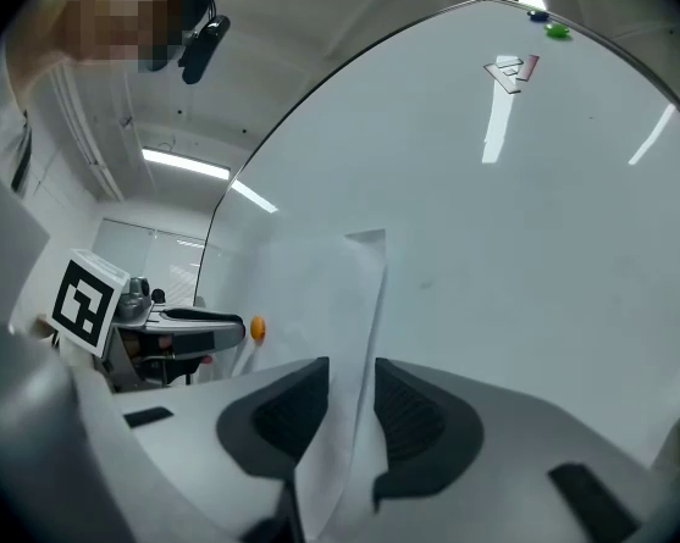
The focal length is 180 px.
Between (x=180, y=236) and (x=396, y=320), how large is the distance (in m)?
3.689

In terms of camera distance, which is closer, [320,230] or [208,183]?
[320,230]

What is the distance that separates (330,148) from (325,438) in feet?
0.976

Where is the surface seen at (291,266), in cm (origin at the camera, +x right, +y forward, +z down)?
(-5.2, 19.4, -0.5)

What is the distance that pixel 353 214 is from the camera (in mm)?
149

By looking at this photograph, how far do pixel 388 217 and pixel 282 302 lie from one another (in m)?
0.135

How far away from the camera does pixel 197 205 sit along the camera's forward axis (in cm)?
261.1

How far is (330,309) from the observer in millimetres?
142

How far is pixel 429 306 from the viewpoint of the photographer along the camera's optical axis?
0.307 feet

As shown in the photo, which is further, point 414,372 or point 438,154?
point 438,154

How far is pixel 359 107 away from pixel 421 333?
26.3 centimetres

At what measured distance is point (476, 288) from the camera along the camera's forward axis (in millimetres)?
79

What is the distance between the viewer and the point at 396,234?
0.385 ft

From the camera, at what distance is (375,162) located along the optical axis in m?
0.145

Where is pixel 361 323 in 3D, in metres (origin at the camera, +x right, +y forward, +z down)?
(0.015, 0.120, 0.035)

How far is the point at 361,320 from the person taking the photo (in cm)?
12.1

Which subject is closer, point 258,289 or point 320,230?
point 320,230
